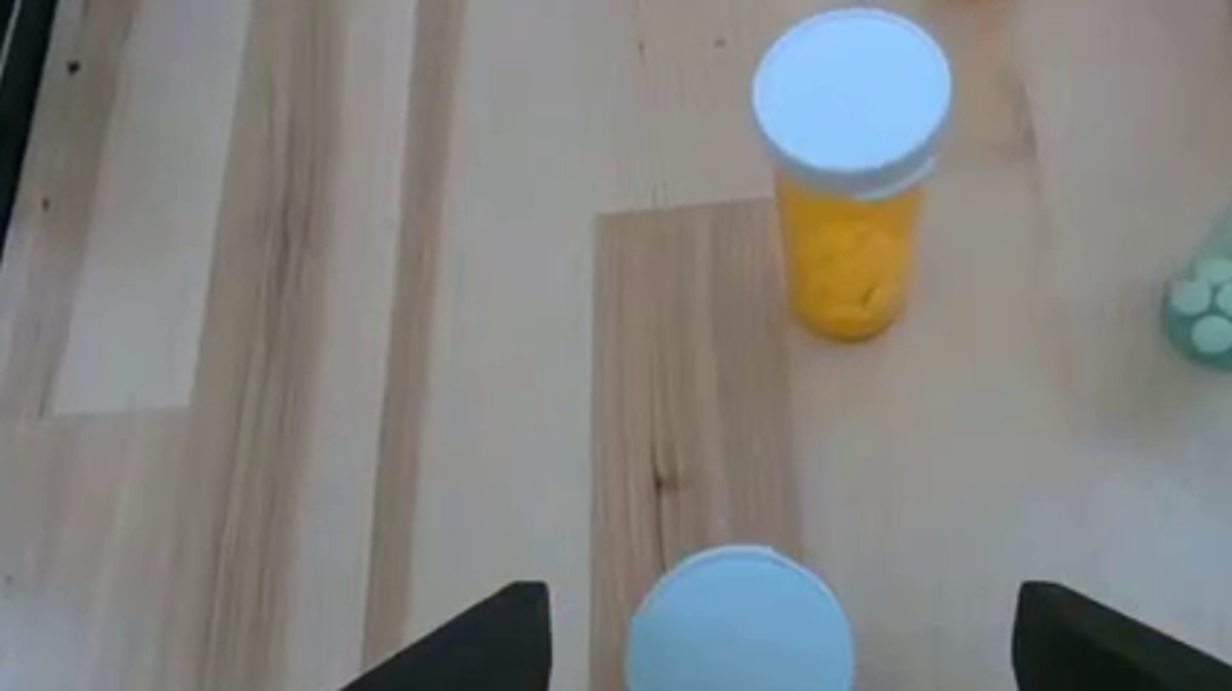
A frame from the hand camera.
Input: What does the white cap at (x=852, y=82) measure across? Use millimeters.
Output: 26 millimeters
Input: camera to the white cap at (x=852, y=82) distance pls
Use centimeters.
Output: 12.7 centimeters
